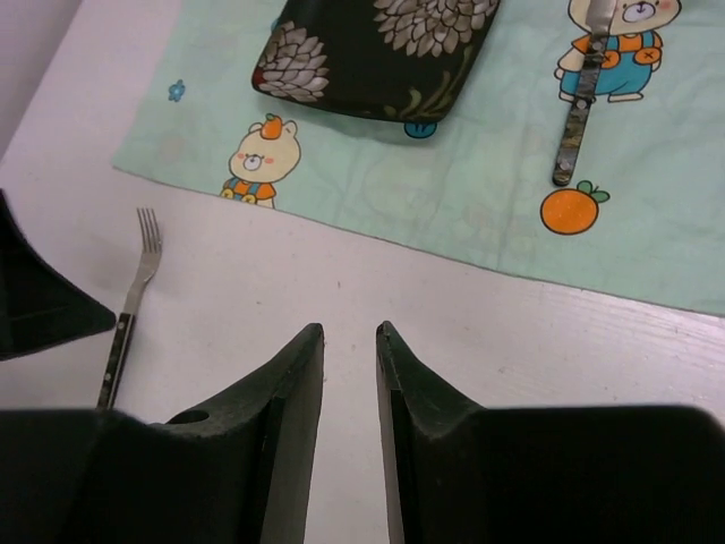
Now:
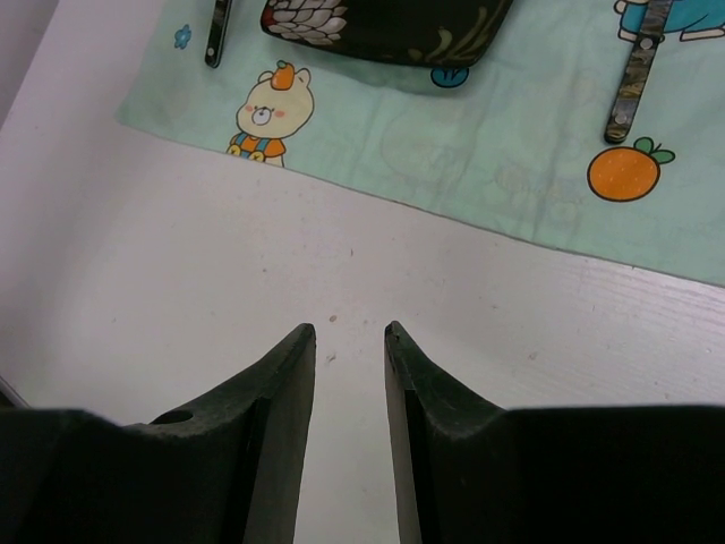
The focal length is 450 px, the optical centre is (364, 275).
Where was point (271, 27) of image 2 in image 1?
[261, 86]
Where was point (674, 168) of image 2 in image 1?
[610, 206]
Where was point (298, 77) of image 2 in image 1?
[286, 128]
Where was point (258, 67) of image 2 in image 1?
[249, 119]
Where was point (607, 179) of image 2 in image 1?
[557, 216]
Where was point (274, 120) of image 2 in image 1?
[264, 166]
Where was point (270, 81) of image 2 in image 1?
[259, 131]
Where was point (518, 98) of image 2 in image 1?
[479, 147]
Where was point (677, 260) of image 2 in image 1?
[617, 282]
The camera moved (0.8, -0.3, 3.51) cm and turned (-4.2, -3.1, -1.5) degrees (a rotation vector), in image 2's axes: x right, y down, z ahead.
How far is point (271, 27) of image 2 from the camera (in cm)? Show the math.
Same point in image 1: (261, 86)
Lens distortion: small
Without the rotation = (261, 86) rotated by (4.2, 3.1, 1.5) degrees = (289, 46)
Shift in y = 46 - 27 = 19 px
Pixels from centre = 46 - 275 = -229 px
Depth = (focal length * move down - pixels from centre * move ahead) / shift = (450 * (-0.3) - (-229) * 3.51) / 19 = (-135 - (-803.79)) / 19 = 668.79 / 19 = 35.2 cm
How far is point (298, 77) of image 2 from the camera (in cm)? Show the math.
Same point in image 1: (286, 128)
Lens distortion: small
Without the rotation = (286, 128) rotated by (4.2, 3.1, 1.5) degrees = (313, 90)
Shift in x = 313 - 298 = 15 px
Pixels from centre = 313 - 364 = -51 px
Depth = (focal length * move right - pixels from centre * move ahead) / shift = (450 * 0.8 - (-51) * 3.51) / 15 = (360 - (-179.01)) / 15 = 539.01 / 15 = 35.9 cm
